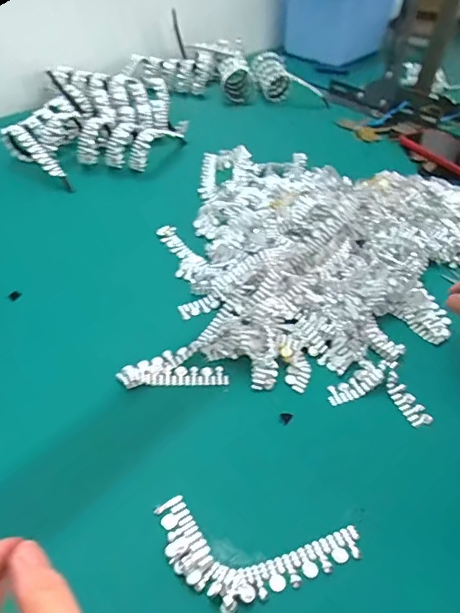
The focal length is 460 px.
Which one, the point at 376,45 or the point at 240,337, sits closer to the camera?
the point at 240,337

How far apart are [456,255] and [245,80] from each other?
58.1 centimetres

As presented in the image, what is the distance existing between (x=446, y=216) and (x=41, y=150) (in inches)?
21.53

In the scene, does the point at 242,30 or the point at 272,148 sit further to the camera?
the point at 242,30

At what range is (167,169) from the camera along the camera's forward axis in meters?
0.746

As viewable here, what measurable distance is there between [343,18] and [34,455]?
1166 mm

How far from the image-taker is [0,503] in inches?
15.27

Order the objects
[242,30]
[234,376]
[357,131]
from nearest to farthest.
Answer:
[234,376] < [357,131] < [242,30]

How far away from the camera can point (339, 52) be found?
1.097 m

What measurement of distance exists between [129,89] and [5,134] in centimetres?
21.7

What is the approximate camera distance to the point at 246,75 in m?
0.909

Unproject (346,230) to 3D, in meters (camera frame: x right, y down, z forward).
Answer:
(0.137, -0.090, 0.540)

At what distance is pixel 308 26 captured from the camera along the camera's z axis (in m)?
1.084

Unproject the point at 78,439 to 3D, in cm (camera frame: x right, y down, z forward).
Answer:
(-13.4, 11.8, 41.5)

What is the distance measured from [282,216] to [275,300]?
121 millimetres

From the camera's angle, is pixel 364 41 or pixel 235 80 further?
pixel 364 41

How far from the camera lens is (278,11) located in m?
1.084

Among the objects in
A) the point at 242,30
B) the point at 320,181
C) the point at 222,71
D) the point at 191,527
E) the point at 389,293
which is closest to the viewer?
the point at 191,527

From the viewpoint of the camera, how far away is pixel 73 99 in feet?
2.394

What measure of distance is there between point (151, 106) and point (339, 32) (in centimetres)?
64.2

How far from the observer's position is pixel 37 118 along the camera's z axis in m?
0.685

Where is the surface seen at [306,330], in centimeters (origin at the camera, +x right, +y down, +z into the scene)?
(7.5, 2.4, 45.2)

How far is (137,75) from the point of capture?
0.867 meters
